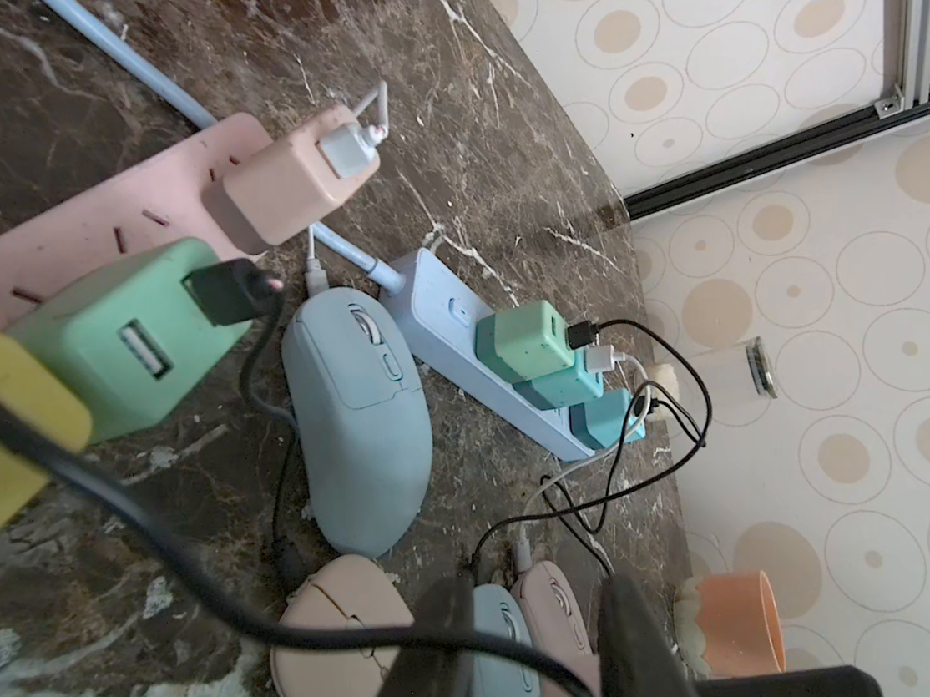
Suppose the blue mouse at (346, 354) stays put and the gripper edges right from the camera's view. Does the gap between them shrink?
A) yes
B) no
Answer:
B
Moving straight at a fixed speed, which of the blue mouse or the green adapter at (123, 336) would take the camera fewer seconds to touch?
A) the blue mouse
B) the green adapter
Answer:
B
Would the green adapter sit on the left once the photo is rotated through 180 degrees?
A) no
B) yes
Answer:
A
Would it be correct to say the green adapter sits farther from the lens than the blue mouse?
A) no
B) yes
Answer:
A
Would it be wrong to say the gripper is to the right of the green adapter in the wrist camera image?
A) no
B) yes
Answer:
A
